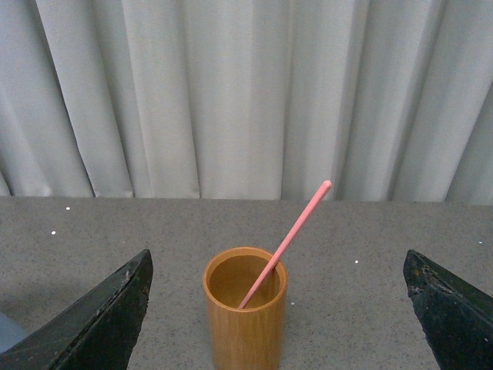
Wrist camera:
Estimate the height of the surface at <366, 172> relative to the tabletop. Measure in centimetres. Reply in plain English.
Relative to the tabletop, the height of the surface at <366, 172> is 4.4 centimetres.
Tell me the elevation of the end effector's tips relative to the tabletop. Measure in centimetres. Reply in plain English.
To bring its tips level with the tabletop, the hand must descend 28.2 centimetres.
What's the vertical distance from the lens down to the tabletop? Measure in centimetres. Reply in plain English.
The lens's height over the tabletop is 35.3 centimetres.
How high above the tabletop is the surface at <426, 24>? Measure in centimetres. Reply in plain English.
Relative to the tabletop, the height of the surface at <426, 24> is 32.4 centimetres.
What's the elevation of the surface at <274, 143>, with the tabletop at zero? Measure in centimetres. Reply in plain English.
The surface at <274, 143> is 12.2 centimetres above the tabletop.
